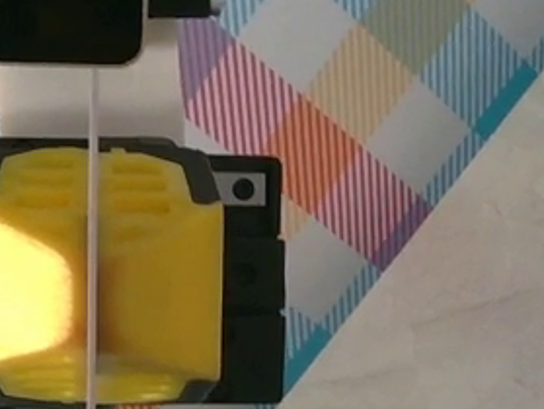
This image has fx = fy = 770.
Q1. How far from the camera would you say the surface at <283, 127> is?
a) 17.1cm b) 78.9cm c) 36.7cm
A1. b

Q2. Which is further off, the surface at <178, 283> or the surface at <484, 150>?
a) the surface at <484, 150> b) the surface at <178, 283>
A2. a

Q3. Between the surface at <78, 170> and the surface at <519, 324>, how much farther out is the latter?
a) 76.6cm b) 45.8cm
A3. b

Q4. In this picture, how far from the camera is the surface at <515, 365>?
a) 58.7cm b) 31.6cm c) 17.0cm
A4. a

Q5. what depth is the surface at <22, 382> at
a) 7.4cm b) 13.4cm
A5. b

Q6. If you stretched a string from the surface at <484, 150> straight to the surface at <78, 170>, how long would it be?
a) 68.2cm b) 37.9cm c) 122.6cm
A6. a

